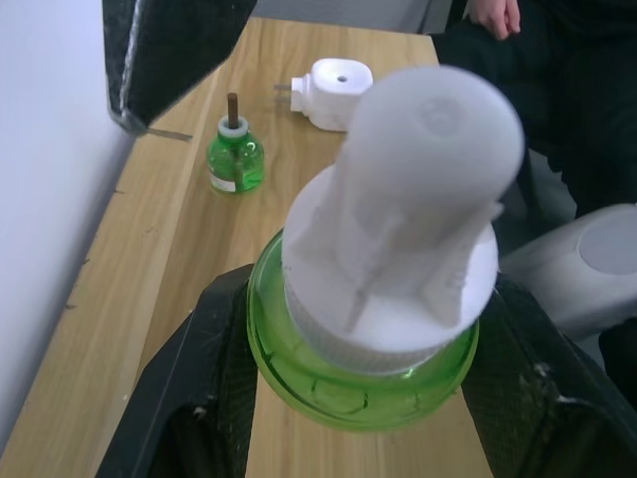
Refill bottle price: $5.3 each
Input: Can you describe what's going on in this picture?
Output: A dark gripper is holding a green container with a white cap and nozzle above a wooden table. A small green bottle and a white plug-in device are on the table. Someone in dark clothes is partly visible in the upper right, with a hand showing.
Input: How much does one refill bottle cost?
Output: One refill bottle costs $5.3.
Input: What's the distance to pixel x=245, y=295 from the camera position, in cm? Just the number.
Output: 7.5
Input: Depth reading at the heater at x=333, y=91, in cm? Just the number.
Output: 34.6
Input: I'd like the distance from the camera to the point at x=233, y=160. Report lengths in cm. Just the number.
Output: 30.2
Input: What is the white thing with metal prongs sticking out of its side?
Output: It looks like a plug-in liquid vaporizer heater.
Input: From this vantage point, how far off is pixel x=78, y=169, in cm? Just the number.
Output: 30.0
